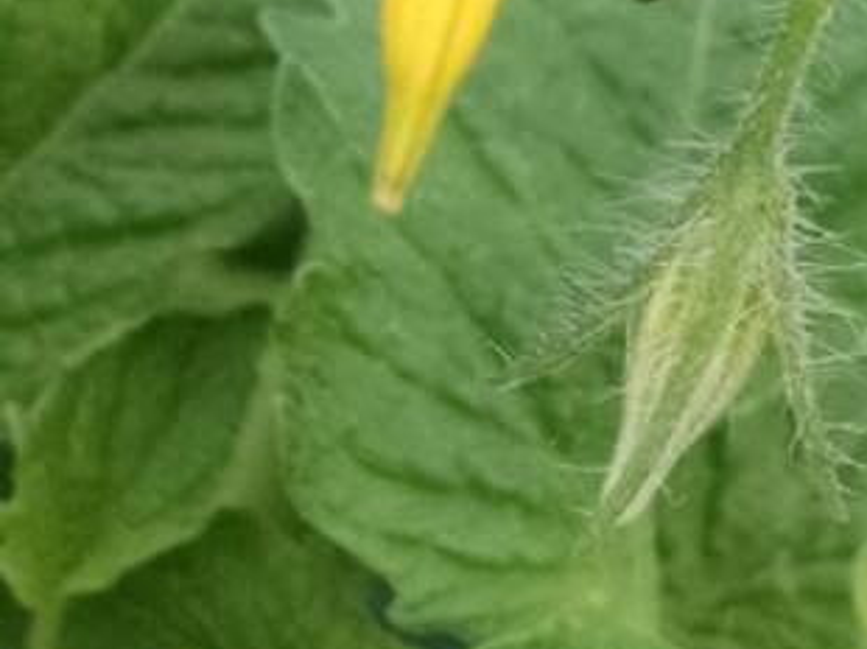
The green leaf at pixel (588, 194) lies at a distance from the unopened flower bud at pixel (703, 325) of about 20 mm.
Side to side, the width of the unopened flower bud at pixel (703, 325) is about 3 mm.
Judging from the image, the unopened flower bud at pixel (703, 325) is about 10 mm long.
